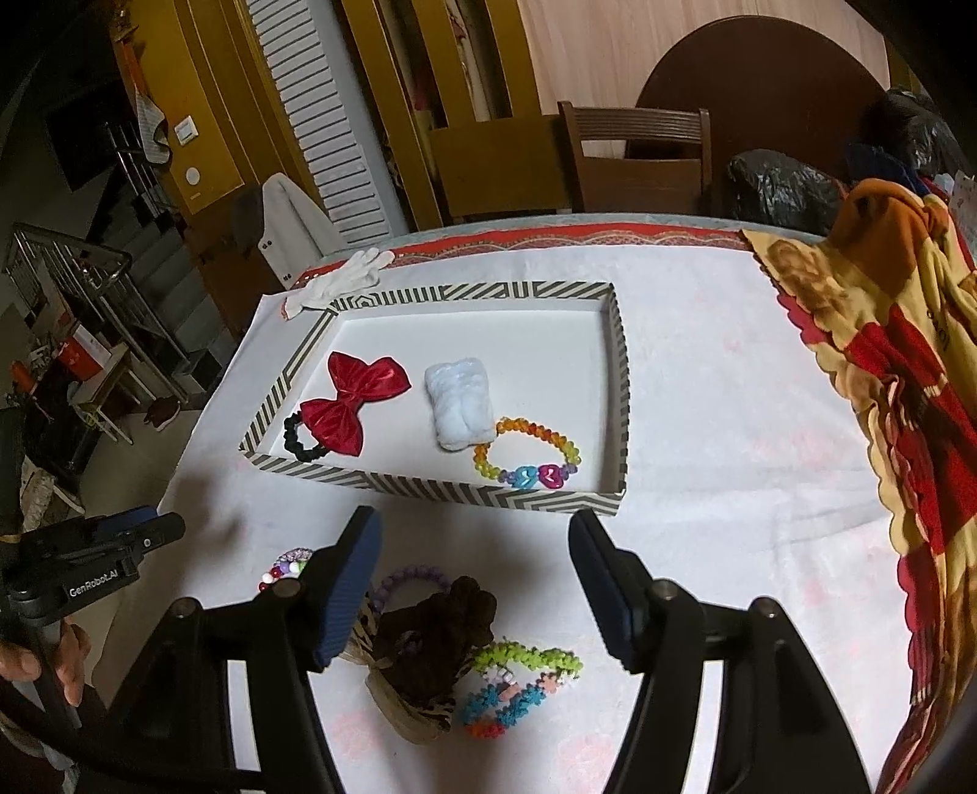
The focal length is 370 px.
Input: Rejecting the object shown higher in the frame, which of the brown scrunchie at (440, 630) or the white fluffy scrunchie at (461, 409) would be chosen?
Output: The brown scrunchie
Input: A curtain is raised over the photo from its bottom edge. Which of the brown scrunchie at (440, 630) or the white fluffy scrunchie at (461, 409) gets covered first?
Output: The brown scrunchie
